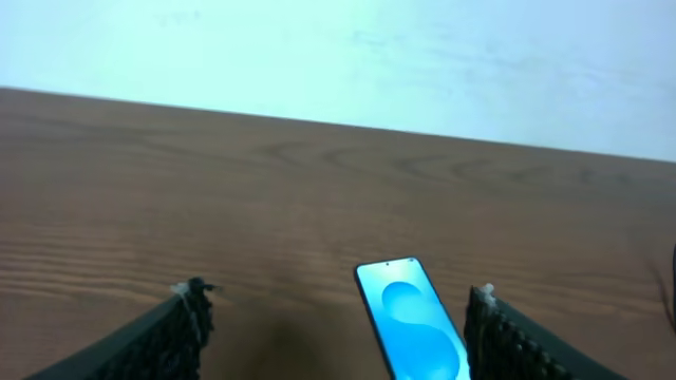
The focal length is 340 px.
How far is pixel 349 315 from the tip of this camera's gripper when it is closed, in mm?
241

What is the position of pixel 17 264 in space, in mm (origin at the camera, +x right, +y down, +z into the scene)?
(-292, 67, 306)

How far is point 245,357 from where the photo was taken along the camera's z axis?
27.8 centimetres

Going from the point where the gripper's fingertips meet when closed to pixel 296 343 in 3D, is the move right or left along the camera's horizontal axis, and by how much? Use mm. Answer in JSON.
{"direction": "left", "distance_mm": 37}

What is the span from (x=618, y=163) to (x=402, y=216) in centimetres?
51.4

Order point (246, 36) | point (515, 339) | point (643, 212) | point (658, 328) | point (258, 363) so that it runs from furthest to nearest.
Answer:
1. point (643, 212)
2. point (246, 36)
3. point (658, 328)
4. point (258, 363)
5. point (515, 339)

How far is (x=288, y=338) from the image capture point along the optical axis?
29.5 cm

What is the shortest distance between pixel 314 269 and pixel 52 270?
0.783 ft

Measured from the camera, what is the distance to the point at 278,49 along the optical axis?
50.4cm

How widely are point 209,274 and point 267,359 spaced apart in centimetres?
10.1

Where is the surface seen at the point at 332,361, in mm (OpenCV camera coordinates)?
(-7, 144, 286)

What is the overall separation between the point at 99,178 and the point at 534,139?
2.284 feet

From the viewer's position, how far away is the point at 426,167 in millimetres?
532

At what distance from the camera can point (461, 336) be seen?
12.79 inches

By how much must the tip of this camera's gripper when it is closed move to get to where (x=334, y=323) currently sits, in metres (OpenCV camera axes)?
(-0.005, 0.088, 0.217)

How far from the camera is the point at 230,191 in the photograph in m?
0.422

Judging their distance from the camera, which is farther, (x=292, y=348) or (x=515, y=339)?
(x=292, y=348)

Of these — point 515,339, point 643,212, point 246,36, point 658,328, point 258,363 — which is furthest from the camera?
point 643,212

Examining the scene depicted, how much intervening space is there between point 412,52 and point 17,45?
56.6 centimetres

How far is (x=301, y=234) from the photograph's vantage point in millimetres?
387

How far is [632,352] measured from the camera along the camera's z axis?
0.338 metres

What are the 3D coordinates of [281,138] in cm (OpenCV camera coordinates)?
(-9.2, -7.9, 52.9)

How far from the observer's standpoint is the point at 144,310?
29.3cm

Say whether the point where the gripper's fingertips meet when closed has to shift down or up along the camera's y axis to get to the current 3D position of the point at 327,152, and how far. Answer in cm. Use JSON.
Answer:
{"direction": "up", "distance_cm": 9.1}

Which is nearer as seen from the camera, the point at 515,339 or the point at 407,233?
the point at 515,339

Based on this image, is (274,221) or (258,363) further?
(274,221)

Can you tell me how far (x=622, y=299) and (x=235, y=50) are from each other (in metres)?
0.591
